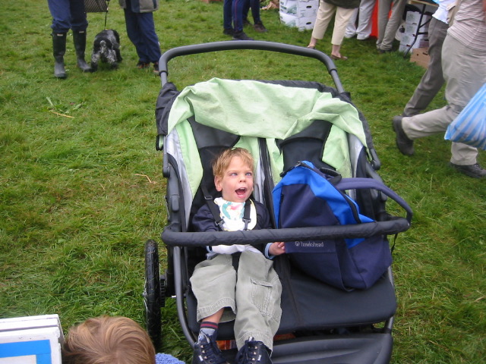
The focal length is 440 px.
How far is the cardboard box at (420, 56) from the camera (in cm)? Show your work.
Opposite edges: (409, 58), (430, 58)
Physical size ≈ 27.6 cm
Size in pixels = 430 - 409 = 21 px
Depth = focal length × physical size / size in pixels = 440 × 27.6 / 21 = 578.3 cm
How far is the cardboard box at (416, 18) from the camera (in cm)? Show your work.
Opposite edges: (405, 16), (430, 18)
Physical size ≈ 34.6 cm
Size in pixels = √((430 - 405)² + (18 - 16)²) = 25 px
Depth = focal length × physical size / size in pixels = 440 × 34.6 / 25 = 609.0 cm
